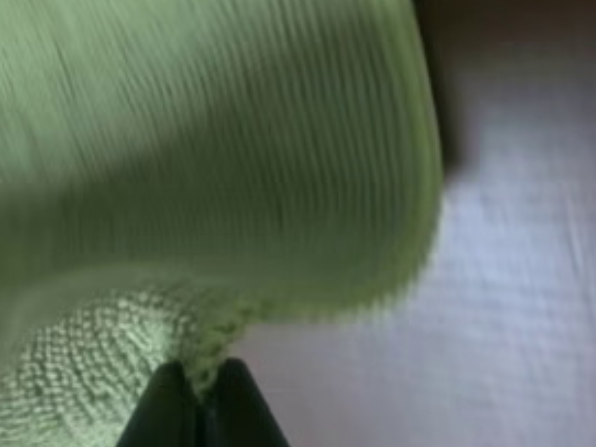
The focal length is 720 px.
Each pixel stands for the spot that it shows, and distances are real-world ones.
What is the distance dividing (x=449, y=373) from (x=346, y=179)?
4.2 centimetres

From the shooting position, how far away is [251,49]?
11.3 centimetres

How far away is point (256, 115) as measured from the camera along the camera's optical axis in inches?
4.72

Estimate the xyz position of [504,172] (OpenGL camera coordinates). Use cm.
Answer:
(3.0, 0.8, -11.0)

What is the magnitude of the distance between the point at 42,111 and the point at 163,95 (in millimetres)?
31

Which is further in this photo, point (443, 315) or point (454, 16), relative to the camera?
point (443, 315)

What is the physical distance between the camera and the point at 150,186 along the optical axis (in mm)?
137

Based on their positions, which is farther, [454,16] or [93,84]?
[93,84]

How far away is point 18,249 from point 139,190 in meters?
0.041

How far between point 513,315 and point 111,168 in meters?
0.078

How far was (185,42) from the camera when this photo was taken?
0.116 metres

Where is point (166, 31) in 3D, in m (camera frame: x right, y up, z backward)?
(-0.022, 0.032, -0.117)

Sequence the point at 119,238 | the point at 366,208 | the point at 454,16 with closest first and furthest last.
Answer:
1. the point at 454,16
2. the point at 366,208
3. the point at 119,238

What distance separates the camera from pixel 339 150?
0.389 ft

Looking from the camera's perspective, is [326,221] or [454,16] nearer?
[454,16]

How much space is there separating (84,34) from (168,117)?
0.022 metres

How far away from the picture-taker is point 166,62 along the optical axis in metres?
0.120

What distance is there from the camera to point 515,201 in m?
0.112

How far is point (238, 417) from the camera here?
7.7cm

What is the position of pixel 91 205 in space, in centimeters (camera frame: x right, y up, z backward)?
(-4.4, 0.4, -14.6)

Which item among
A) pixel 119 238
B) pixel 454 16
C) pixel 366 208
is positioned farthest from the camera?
pixel 119 238

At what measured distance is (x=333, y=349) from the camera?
14.7 centimetres

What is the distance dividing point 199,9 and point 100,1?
0.020 metres
